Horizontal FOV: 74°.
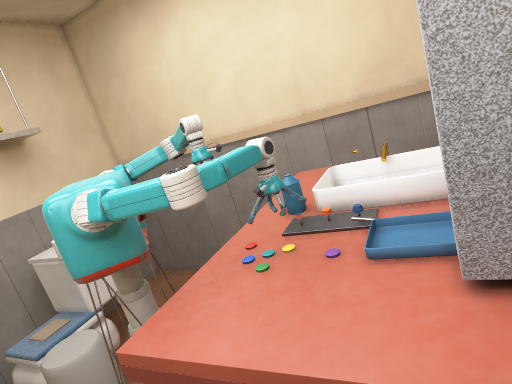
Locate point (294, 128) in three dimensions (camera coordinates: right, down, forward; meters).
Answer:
(0.275, -0.454, 2.409)

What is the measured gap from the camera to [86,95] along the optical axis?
10.120ft

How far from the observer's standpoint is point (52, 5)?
8.385 feet

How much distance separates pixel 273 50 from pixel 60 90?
188.3 centimetres

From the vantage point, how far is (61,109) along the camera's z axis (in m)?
2.854

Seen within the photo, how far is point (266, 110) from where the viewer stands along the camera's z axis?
2.448 meters

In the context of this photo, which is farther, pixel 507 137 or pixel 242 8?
pixel 242 8

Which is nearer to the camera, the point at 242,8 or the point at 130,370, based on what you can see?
the point at 130,370

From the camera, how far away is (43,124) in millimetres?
2703

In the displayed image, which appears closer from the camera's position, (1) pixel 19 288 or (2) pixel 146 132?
(1) pixel 19 288

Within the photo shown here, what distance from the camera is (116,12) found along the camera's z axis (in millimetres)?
2678

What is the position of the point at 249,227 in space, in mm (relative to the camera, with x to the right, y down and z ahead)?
(-27, 148, 1406)

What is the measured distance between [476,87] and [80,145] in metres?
3.080

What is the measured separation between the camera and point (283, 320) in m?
0.758

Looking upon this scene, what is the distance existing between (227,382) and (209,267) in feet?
1.590

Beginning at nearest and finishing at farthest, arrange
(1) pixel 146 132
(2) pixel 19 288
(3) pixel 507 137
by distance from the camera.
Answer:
1. (3) pixel 507 137
2. (2) pixel 19 288
3. (1) pixel 146 132

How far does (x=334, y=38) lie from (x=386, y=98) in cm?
49.4

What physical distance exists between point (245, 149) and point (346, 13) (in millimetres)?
1566

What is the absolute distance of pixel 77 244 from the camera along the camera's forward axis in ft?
3.345

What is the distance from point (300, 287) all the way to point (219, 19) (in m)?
2.114

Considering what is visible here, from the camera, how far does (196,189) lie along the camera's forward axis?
800 mm

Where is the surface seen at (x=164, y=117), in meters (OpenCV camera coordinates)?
(-0.772, -0.629, 2.842)

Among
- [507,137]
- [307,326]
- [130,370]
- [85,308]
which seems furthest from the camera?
[85,308]
